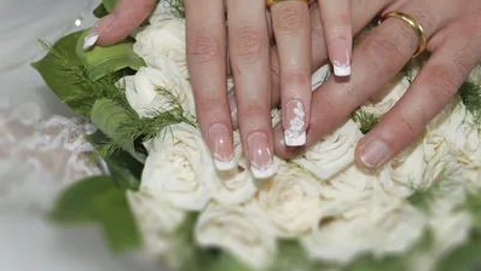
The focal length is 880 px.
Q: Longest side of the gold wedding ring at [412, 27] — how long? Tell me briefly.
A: Estimated 22 millimetres.
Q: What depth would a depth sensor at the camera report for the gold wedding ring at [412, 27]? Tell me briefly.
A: Roughly 378 millimetres from the viewpoint.
